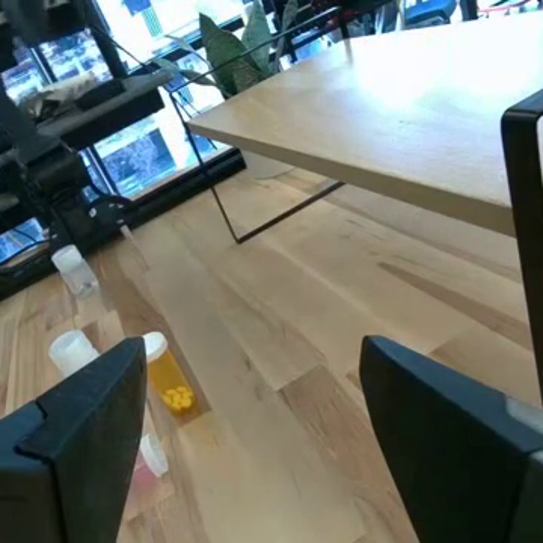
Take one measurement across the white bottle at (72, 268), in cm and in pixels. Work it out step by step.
Physical size ≈ 6.5 cm
Endpoints: (61, 249), (88, 293)
Apparent size = √((88 − 61)² + (293 − 249)²) = 52 px
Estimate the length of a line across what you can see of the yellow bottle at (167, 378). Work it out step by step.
Physical size ≈ 6.5 cm
Endpoints: (145, 335), (185, 412)
Apparent size = √((185 − 145)² + (412 − 335)²) = 87 px
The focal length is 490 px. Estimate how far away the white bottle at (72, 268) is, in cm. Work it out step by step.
Distance from the camera = focal length × physical size ÷ apparent size = 490 × 6.5 ÷ 52 = 61.2 cm
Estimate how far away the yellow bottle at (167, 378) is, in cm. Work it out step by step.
Distance from the camera = focal length × physical size ÷ apparent size = 490 × 6.5 ÷ 87 = 36.6 cm
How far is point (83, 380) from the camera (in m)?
0.082
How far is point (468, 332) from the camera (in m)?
0.315
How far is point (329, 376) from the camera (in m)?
0.332
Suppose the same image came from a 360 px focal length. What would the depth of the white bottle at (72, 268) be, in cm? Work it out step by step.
Distance from the camera = focal length × physical size ÷ apparent size = 360 × 6.5 ÷ 52 = 45.0 cm
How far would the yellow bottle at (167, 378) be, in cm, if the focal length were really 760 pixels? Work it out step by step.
Distance from the camera = focal length × physical size ÷ apparent size = 760 × 6.5 ÷ 87 = 56.8 cm
